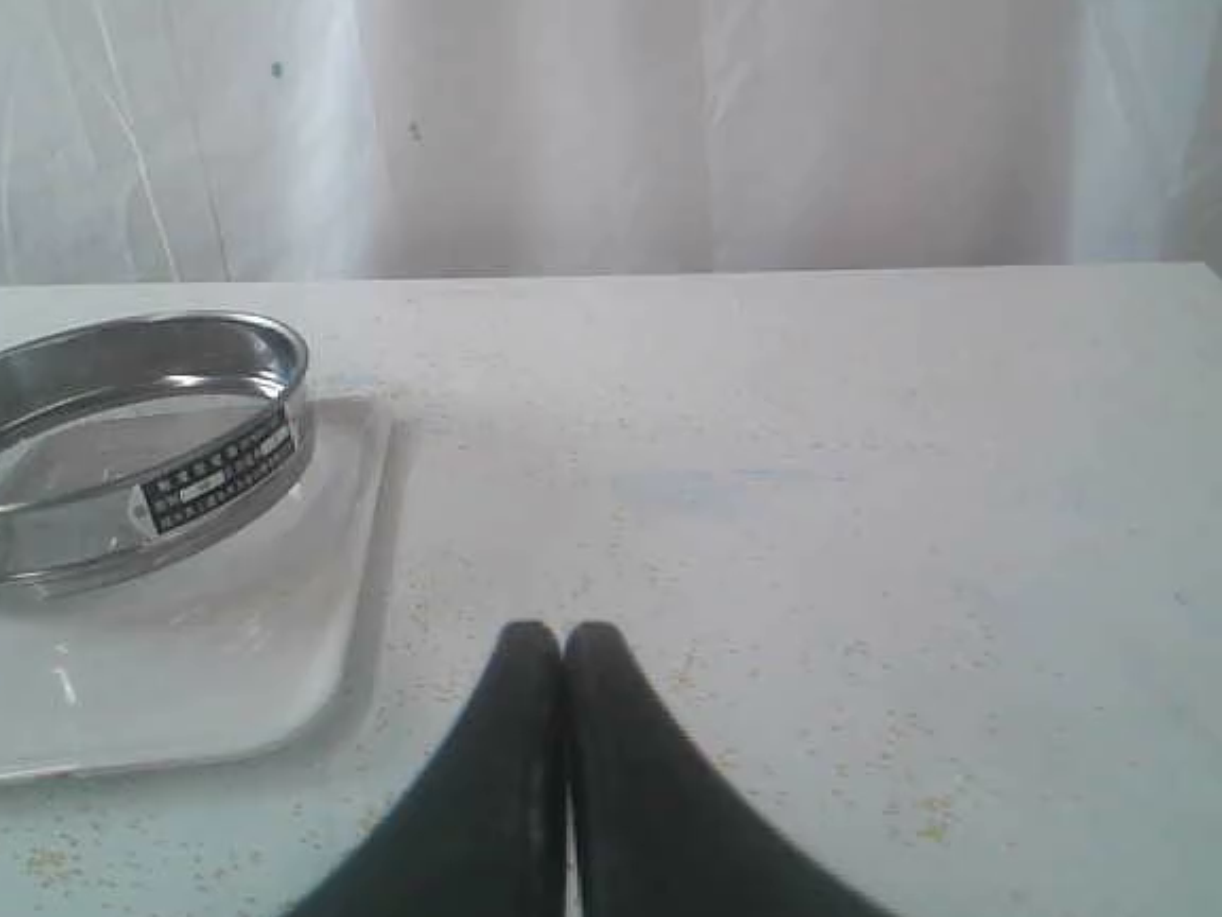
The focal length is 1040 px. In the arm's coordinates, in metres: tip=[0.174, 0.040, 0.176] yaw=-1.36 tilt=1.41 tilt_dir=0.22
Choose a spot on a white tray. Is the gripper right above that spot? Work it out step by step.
White tray: pixel (185, 663)
Where the gripper would land: below the image
Error right in the image ≈ -0.149 m
Error up in the image ≈ 0.226 m
Image right, in the arm's axes = (cos(yaw), sin(yaw)) = (cos(-1.36), sin(-1.36)) = (0.209, -0.978)
Image up, in the arm's axes = (-sin(yaw), cos(yaw)) = (0.978, 0.209)
Move = error right × image right + error up × image up = -0.149 × (0.209, -0.978) + 0.226 × (0.978, 0.209) = (0.190, 0.193) m
New position = tip + move = (0.174, 0.040) + (0.190, 0.193) = (0.364, 0.233) m
Length of the move = √(0.190² + 0.193²) = 0.271 m
Lined up (within 0.02 m)? 0.271 ≥ 0.02, so no
